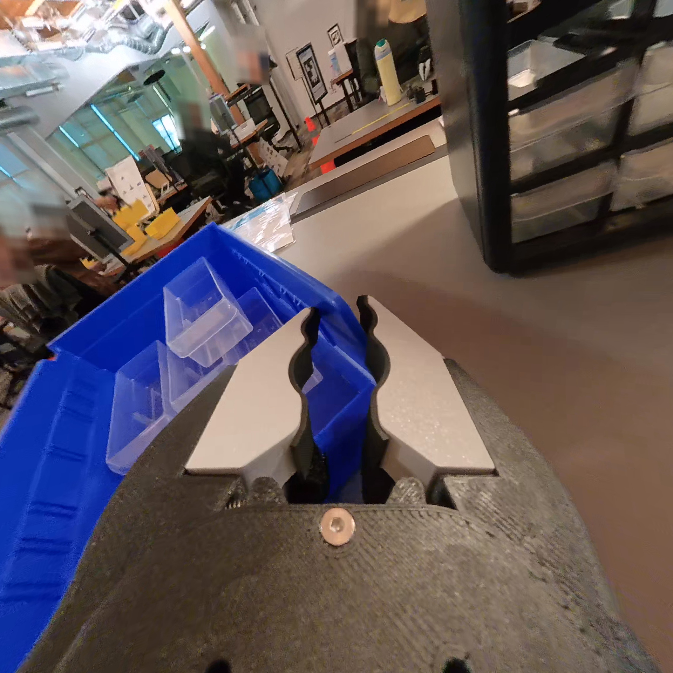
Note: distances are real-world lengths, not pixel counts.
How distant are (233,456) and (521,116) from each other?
0.21 m

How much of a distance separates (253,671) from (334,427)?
0.10m

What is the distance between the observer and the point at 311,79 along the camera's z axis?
6.949 ft

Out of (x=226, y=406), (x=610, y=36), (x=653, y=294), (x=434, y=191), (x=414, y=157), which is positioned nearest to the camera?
(x=226, y=406)

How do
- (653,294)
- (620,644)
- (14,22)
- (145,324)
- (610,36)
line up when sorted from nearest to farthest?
(620,644)
(610,36)
(653,294)
(145,324)
(14,22)

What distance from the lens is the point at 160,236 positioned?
7.325ft

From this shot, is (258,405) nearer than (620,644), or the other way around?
(620,644)

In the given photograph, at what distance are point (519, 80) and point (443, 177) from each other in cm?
24.2

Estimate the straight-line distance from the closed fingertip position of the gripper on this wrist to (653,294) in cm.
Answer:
18.5

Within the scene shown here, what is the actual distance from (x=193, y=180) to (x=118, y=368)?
412.1cm

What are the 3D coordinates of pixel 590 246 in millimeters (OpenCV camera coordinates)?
(173, -61, 193)

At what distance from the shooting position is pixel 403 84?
1.74 m

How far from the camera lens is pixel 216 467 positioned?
6.4cm

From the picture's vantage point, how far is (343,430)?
0.466 ft

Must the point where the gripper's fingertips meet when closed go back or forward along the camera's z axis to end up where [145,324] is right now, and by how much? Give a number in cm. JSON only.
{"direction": "forward", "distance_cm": 16.7}

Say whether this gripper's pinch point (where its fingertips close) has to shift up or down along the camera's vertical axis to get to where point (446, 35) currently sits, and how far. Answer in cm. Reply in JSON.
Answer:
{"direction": "up", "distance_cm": 16.3}

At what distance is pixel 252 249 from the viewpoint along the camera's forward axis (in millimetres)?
215

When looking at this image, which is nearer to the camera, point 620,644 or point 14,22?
point 620,644

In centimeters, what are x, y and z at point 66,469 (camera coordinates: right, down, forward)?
(-19.2, 9.5, 20.1)

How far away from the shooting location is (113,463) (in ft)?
0.69

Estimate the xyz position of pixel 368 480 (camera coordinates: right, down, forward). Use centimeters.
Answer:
(1.9, 8.3, 16.3)

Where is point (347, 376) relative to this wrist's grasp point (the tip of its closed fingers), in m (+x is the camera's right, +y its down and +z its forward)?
(0.008, 0.044, 0.044)

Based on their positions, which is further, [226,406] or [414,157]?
[414,157]

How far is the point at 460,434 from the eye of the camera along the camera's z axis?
7.1 centimetres

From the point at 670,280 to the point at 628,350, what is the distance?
0.06m

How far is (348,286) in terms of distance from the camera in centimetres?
30.6

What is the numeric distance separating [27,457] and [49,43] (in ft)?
24.02
